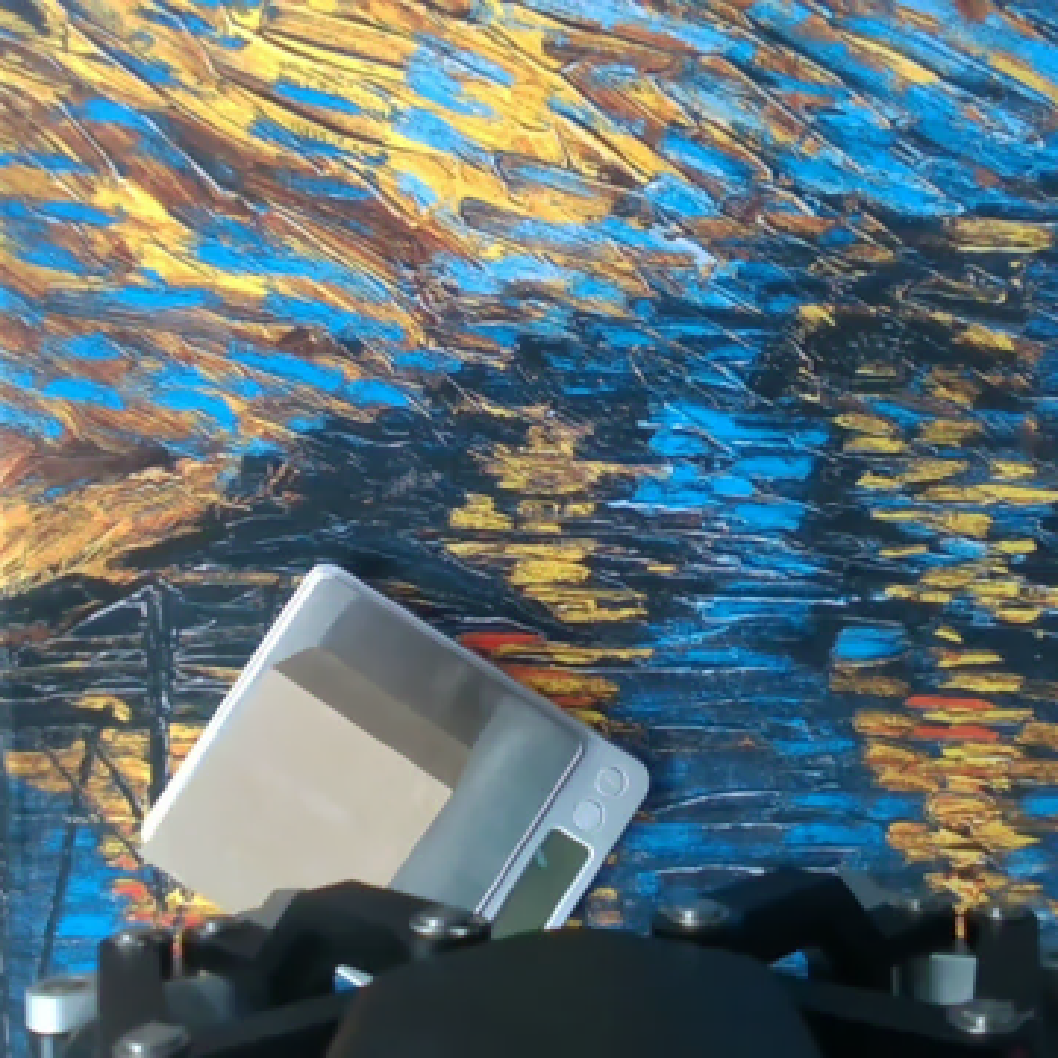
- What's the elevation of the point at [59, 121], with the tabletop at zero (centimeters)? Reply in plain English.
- Its height is 0.0 cm.
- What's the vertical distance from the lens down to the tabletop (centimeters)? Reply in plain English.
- It's 42.4 cm up.
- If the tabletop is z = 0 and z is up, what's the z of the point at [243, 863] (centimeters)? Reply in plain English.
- It's 7.5 cm up.
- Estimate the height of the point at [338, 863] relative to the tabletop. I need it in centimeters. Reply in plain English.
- It's 7.5 cm up.
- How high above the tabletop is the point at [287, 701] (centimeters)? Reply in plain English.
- It's 7.6 cm up.
